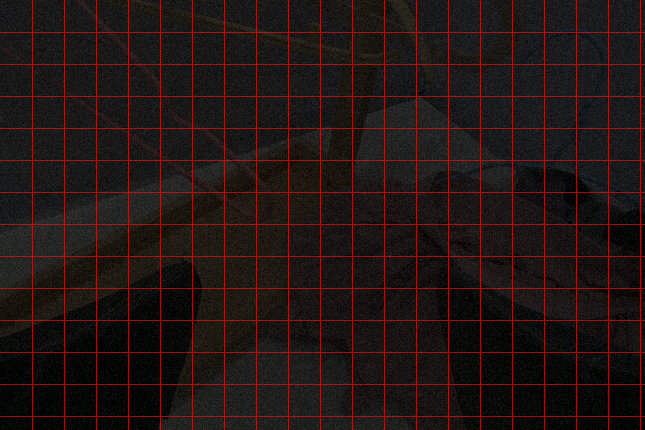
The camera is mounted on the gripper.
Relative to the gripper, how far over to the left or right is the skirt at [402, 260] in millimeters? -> 74 to the right
